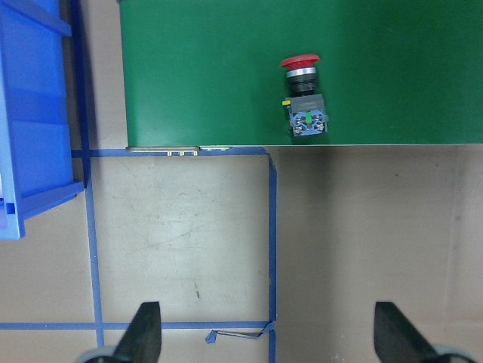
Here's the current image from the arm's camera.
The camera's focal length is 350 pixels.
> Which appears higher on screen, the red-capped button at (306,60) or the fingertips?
The red-capped button at (306,60).
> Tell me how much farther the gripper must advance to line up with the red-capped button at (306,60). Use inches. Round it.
8 in.
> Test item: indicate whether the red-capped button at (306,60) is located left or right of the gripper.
Right.
